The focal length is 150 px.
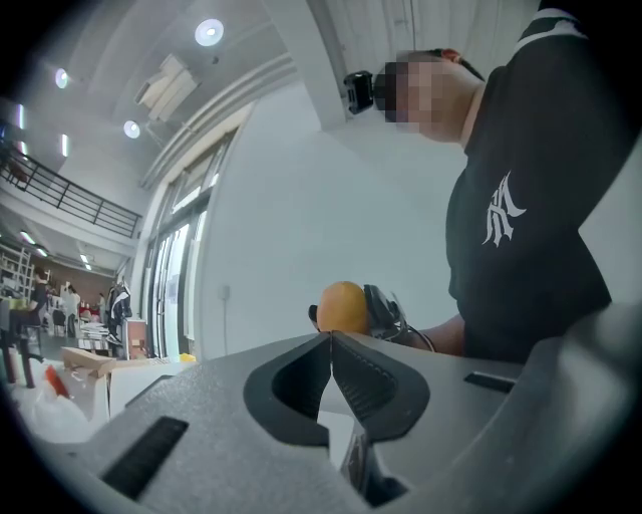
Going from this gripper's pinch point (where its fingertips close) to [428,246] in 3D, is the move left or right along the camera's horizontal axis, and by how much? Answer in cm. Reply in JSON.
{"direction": "right", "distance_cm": 46.3}

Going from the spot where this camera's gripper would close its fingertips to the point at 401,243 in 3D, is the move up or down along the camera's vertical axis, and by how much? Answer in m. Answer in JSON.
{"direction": "up", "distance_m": 0.113}

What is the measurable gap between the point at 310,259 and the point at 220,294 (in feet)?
2.293

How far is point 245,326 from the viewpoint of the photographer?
779 mm

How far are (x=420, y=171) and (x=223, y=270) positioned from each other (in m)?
1.389

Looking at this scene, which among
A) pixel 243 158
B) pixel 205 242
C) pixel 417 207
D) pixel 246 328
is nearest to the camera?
pixel 417 207

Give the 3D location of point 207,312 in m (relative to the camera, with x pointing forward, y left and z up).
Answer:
(0.911, 0.845, -0.410)

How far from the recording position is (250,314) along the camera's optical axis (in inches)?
30.99

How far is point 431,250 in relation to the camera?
0.585 meters

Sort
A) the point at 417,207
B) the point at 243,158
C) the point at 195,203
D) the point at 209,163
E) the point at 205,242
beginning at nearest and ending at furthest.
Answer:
1. the point at 417,207
2. the point at 205,242
3. the point at 243,158
4. the point at 195,203
5. the point at 209,163

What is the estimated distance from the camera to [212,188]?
64.59 inches

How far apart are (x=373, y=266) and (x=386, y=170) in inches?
21.99

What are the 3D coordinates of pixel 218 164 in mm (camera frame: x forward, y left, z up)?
(2100, 1835, 1625)

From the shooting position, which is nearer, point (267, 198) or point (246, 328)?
point (246, 328)

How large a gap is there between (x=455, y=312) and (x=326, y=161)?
3.586ft

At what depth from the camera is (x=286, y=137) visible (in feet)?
3.766

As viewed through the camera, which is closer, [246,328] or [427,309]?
[427,309]

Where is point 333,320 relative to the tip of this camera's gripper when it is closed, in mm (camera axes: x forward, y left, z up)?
(62, -5, -23)

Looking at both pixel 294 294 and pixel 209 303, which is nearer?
pixel 294 294

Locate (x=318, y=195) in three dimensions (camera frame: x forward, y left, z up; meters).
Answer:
(0.844, 0.026, 0.358)

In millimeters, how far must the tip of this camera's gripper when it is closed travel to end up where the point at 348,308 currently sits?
65

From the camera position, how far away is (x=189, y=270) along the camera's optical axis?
1587mm

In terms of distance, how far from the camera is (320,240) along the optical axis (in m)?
0.764

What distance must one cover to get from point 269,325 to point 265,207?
744mm

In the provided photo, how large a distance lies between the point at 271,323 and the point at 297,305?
0.608 ft

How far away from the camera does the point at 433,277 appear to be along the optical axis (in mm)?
557

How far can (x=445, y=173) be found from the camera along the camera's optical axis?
25.02 inches
